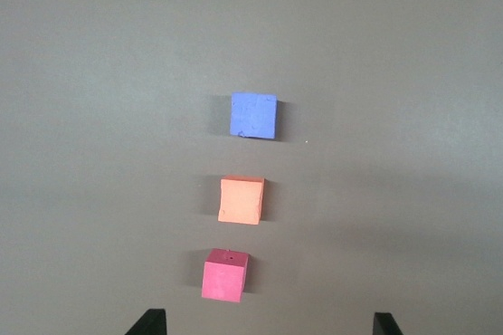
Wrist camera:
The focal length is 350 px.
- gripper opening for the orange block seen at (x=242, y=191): 6 cm
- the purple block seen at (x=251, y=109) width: 6 cm
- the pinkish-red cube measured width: 6 cm
